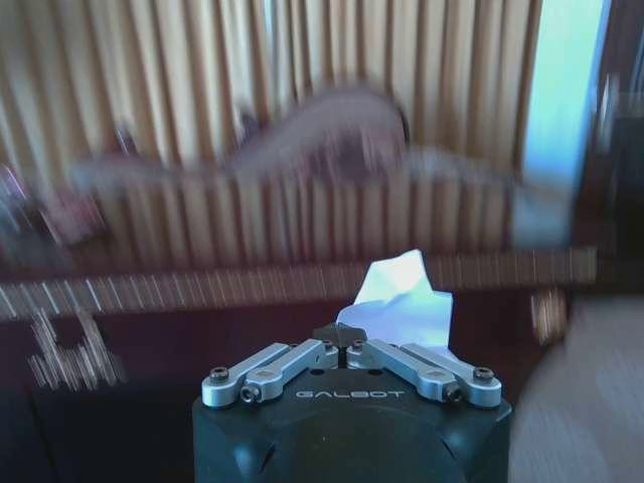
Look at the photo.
What's the range from the camera to the spot at pixel (598, 194), in metres?
1.77 m

Depth check: which is nearer the camera, the spot at pixel (312, 158) or the spot at pixel (64, 162)?
the spot at pixel (312, 158)

Taking depth into account, what's the distance between the spot at pixel (32, 152) and the spot at pixel (312, 158), in metres?
1.82 m

